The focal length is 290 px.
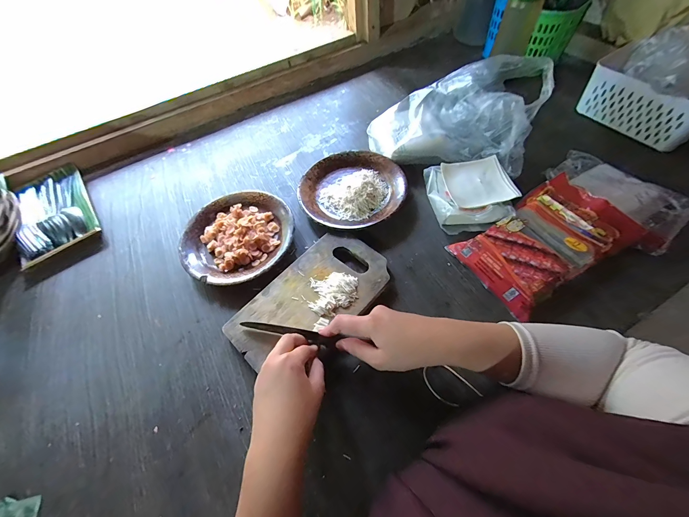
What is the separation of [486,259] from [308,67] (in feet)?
2.11

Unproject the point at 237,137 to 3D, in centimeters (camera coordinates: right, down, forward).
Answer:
(-24.2, -27.2, 65.8)

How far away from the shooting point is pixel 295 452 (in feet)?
0.85

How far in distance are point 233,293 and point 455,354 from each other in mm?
327

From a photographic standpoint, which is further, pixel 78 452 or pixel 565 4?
pixel 565 4

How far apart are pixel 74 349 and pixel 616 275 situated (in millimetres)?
786

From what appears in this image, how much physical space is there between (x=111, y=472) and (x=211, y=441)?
4.54 inches

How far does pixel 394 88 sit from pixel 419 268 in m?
0.50

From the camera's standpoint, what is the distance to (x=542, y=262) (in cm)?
40.9

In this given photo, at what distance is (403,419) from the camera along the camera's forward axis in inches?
13.38

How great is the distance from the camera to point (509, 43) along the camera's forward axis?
0.65m

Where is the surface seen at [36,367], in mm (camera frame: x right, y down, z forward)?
(-431, 152, 407)

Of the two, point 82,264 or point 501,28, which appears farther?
point 501,28

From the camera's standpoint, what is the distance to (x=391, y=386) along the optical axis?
0.36 metres

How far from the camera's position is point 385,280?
1.401ft

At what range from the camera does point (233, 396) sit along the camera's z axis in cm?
37.4

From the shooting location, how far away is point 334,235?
0.47 m

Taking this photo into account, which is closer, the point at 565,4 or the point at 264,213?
the point at 264,213

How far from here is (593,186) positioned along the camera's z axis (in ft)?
1.59

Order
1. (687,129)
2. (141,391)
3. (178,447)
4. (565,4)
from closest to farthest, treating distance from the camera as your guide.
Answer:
(178,447) < (141,391) < (687,129) < (565,4)

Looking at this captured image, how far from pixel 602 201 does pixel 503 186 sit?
0.14m

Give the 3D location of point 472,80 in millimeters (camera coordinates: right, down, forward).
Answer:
(214, -298, 489)

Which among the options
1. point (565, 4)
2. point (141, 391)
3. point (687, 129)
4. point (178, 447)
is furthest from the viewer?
point (565, 4)
